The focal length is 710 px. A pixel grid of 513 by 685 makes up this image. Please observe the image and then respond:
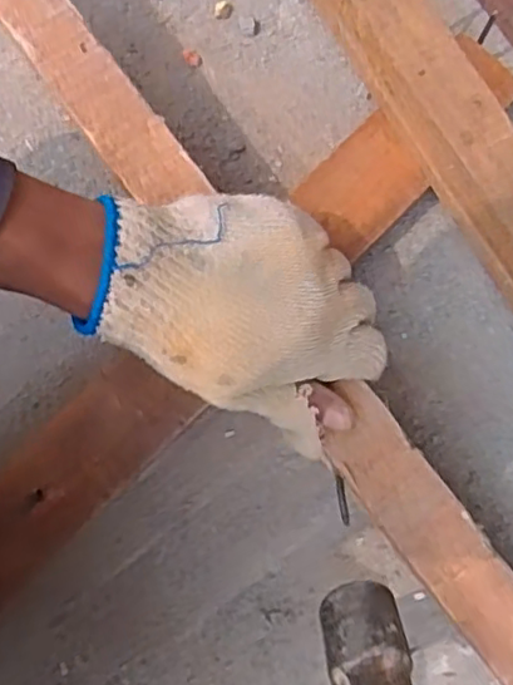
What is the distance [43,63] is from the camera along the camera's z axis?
0.349 metres

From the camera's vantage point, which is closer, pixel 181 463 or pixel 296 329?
pixel 296 329

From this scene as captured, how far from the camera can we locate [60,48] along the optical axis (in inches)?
13.61

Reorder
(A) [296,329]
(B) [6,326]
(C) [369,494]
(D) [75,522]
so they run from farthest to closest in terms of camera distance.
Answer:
1. (B) [6,326]
2. (D) [75,522]
3. (C) [369,494]
4. (A) [296,329]

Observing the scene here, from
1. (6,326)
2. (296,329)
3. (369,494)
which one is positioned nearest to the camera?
(296,329)

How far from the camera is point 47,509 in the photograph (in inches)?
16.00

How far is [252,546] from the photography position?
436 millimetres

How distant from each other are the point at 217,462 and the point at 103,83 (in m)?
0.224

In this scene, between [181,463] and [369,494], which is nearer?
[369,494]

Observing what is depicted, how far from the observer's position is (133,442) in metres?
0.409

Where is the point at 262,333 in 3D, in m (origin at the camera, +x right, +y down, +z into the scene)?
(0.003, -0.006, 0.314)

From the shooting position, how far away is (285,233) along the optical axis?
321 mm

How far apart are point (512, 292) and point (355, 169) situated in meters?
0.113

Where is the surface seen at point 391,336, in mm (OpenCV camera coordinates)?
(84, -6, 439)

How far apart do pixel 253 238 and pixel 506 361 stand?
19.9cm

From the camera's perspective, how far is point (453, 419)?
0.433 metres

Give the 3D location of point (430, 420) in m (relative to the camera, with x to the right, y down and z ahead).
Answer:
(0.105, 0.043, 0.434)

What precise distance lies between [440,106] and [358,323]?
123 millimetres

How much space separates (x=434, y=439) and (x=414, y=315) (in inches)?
2.91

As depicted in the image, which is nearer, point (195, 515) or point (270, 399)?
point (270, 399)

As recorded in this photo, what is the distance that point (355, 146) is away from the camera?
0.406m

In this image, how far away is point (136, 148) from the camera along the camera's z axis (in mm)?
350

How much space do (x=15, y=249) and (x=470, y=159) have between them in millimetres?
219
